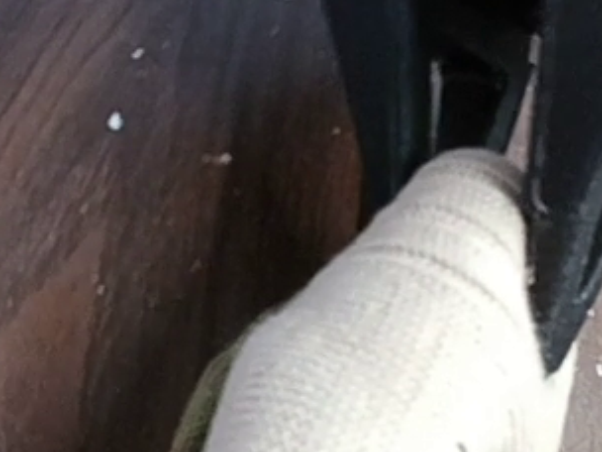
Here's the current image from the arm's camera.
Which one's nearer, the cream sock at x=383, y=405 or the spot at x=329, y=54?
the cream sock at x=383, y=405
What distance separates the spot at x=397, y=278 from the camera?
91 millimetres
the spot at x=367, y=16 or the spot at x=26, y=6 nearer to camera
the spot at x=367, y=16
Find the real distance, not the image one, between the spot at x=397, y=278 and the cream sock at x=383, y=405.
22 millimetres
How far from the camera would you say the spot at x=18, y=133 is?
134 millimetres
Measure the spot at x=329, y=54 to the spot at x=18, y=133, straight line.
84 millimetres
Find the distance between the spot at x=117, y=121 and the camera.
144 millimetres
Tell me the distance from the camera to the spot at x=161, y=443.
115 millimetres
